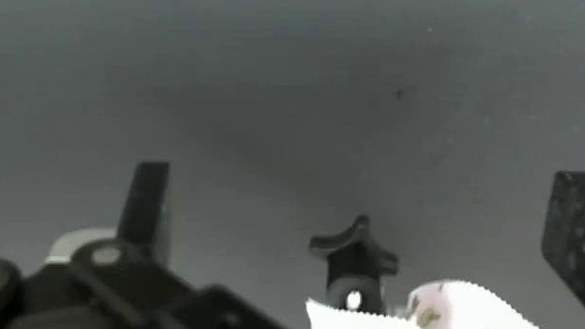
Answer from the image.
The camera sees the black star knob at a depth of 0.321m.
